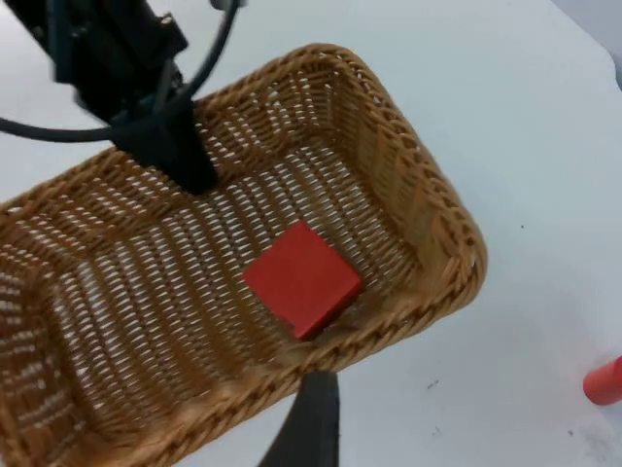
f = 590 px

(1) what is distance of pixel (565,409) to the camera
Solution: Estimated at 19.3 inches.
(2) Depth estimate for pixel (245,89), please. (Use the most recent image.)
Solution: It's roughly 17.9 inches from the lens.
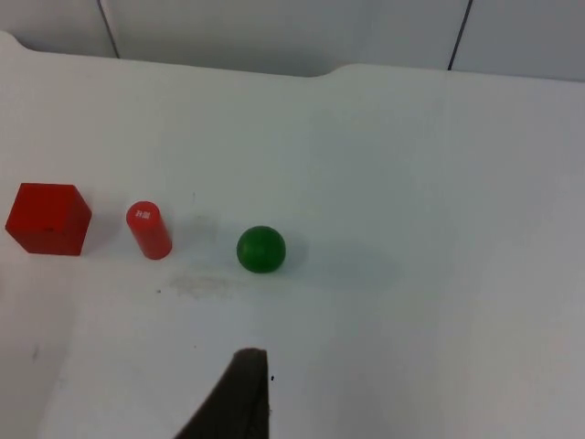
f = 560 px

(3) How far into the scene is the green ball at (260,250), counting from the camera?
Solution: It's about 19.4 inches away.
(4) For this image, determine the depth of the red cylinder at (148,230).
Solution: Approximately 18.9 inches.
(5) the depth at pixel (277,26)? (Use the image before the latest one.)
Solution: Maybe 26.5 inches.
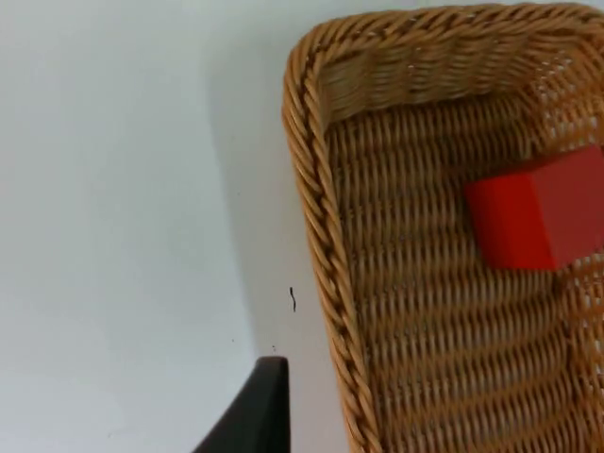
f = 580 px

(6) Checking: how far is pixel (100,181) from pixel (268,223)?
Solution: ~3.4 inches
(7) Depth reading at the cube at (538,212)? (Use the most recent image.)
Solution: Somewhere near 10.8 inches.
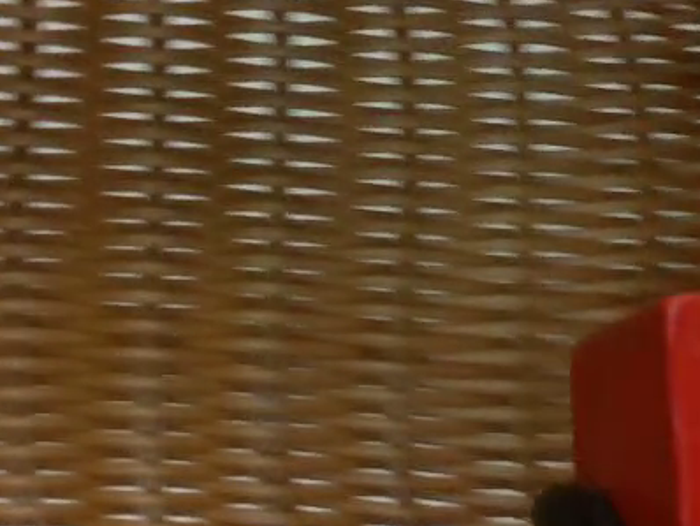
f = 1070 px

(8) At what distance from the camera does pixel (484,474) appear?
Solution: Its depth is about 9.0 inches.
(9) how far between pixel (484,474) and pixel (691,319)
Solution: Looks like 5.8 inches.
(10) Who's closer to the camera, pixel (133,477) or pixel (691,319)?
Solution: Looks like pixel (691,319).
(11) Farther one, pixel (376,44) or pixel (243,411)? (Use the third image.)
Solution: It's pixel (376,44).
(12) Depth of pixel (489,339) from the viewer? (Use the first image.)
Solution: About 20.3 inches.
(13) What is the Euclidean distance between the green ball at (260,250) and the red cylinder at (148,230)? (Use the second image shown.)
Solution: It's about 3.9 inches.
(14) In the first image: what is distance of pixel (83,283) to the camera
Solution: Looks like 19.8 inches.
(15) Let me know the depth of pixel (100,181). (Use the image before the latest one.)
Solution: It's 11.2 inches away.
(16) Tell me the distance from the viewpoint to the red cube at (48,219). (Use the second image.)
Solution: The camera is 19.3 inches from the red cube at (48,219).
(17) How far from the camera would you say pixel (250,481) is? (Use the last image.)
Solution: Maybe 9.0 inches.
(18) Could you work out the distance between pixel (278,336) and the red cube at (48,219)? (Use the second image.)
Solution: Just about 8.9 inches.
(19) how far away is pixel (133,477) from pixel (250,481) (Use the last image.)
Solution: Just about 1.0 inches.
